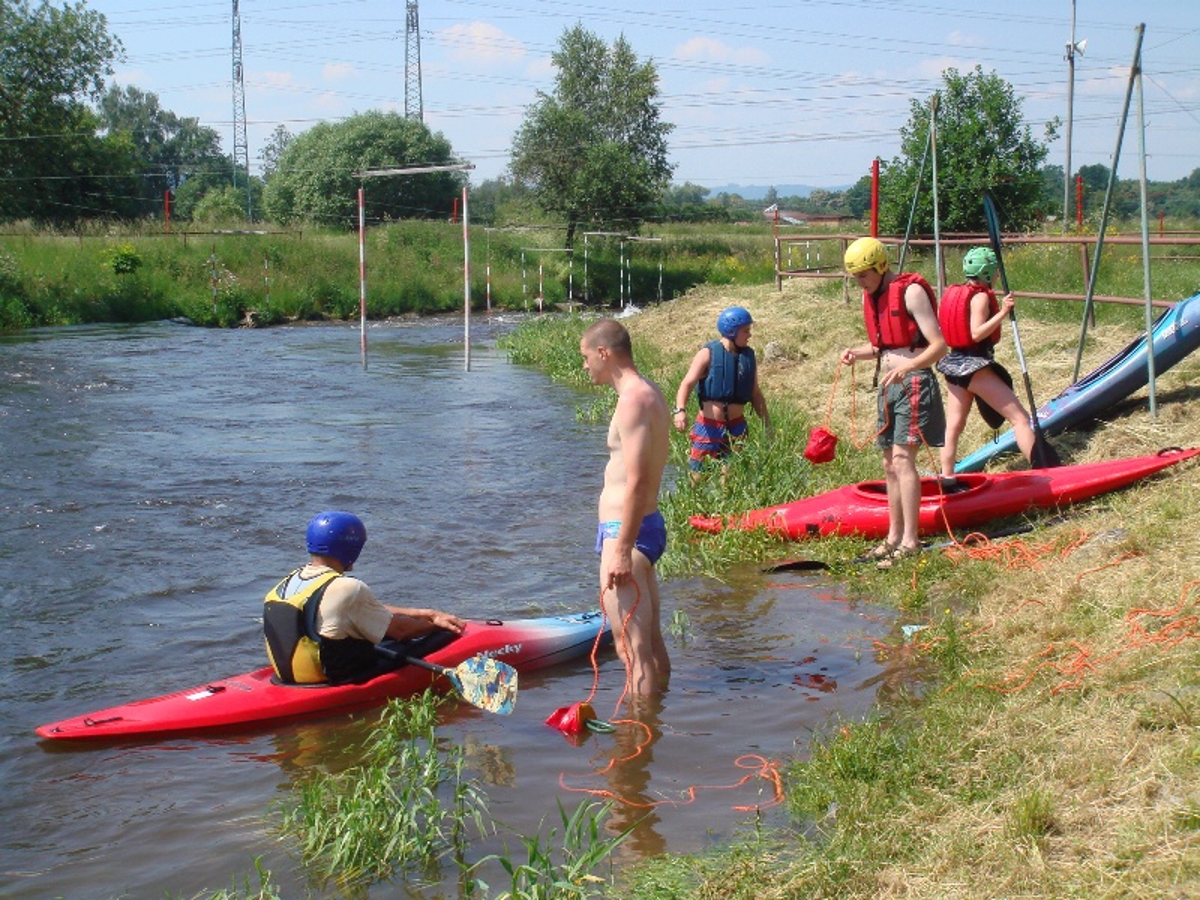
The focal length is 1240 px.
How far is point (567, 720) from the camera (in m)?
5.496
